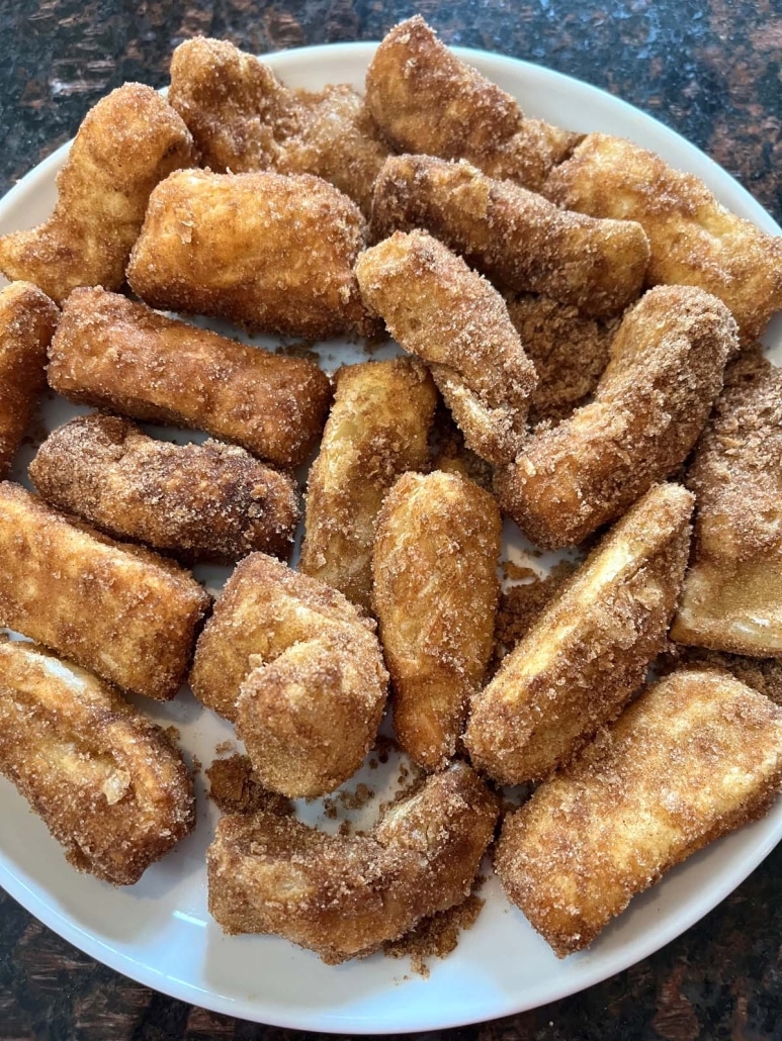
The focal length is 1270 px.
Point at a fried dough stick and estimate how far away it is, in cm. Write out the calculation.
Pixel: (436, 603)
Edges: (430, 768), (440, 473)
Apparent span = √((440 - 430)² + (768 - 473)²) = 295 px
Physical span ≈ 8.2 cm
Distance from the camera = focal length · physical span / apparent span = 1270 · 8.2 / 295 = 35.3 cm
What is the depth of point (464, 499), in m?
0.356
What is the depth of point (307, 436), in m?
0.377
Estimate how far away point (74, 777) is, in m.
0.355
